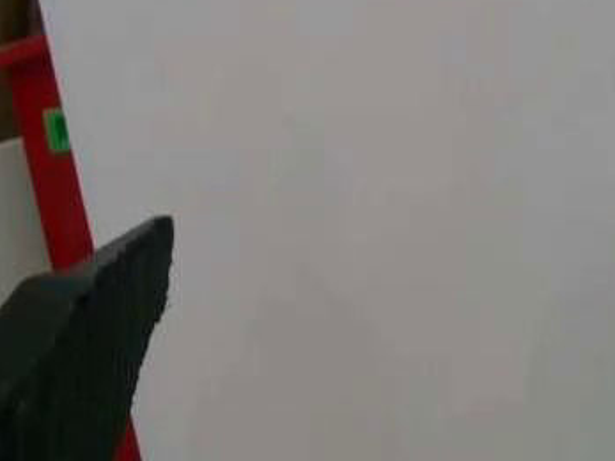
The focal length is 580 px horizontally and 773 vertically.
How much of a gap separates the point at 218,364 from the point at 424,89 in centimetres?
28.0

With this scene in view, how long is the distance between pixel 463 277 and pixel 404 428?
128 millimetres

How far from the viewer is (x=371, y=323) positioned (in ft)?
1.72

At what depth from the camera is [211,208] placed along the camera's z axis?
530 millimetres

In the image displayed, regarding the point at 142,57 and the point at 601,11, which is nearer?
the point at 601,11

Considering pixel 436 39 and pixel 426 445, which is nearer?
pixel 436 39

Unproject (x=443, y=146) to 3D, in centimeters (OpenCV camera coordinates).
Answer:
(11.5, -5.2, 47.1)

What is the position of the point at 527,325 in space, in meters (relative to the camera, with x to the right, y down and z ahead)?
(0.195, 0.063, 0.490)

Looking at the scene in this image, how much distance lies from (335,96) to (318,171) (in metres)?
0.05

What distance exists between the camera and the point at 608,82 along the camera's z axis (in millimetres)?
431

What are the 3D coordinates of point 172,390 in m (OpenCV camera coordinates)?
(-0.134, 0.122, 0.588)

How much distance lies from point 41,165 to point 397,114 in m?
0.47

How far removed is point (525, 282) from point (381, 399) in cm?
15.7

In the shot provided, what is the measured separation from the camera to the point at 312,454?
57.1 cm

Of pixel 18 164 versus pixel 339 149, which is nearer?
pixel 339 149

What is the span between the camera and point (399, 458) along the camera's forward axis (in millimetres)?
550

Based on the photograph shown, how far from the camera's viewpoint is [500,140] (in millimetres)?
459

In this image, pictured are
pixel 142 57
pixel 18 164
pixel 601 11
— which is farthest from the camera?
pixel 18 164

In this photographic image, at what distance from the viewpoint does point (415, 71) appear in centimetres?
46.2

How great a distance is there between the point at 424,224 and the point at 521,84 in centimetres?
11.8

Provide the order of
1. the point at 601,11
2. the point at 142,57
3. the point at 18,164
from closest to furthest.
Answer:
the point at 601,11
the point at 142,57
the point at 18,164

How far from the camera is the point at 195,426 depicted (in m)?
0.59

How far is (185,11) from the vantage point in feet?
1.62
